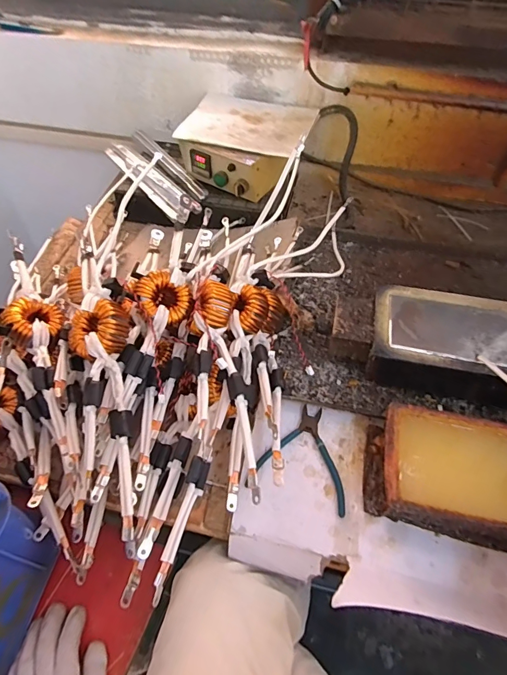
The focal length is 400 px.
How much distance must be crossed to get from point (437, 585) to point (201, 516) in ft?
0.95

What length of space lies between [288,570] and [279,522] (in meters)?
0.06

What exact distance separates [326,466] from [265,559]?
0.450 feet

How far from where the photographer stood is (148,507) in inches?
19.32

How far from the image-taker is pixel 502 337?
55.9 centimetres

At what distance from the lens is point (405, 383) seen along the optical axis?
601 millimetres

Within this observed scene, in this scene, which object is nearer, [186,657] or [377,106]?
[186,657]

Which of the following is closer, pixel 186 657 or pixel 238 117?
pixel 186 657

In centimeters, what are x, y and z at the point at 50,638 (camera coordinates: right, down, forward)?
(-23.6, 35.1, 47.1)

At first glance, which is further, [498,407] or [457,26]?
[457,26]

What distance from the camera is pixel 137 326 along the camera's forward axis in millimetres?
574

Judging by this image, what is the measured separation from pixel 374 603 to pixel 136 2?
116.7 centimetres

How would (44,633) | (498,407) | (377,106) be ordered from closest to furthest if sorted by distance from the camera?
(44,633), (498,407), (377,106)

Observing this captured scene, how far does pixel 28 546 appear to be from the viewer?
0.51 metres

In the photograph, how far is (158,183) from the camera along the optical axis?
0.81 metres

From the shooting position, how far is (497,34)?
0.72m

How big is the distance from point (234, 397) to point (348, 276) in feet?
1.25

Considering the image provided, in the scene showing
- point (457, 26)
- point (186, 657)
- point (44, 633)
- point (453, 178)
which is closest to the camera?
point (186, 657)

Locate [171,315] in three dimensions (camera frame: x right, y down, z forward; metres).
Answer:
(-0.114, -0.031, 0.562)

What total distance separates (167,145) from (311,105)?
1.128ft

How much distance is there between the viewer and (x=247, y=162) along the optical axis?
0.74 meters

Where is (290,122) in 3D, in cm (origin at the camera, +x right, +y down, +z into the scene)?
(7.6, -43.9, 82.4)

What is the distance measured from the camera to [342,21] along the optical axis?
743 mm
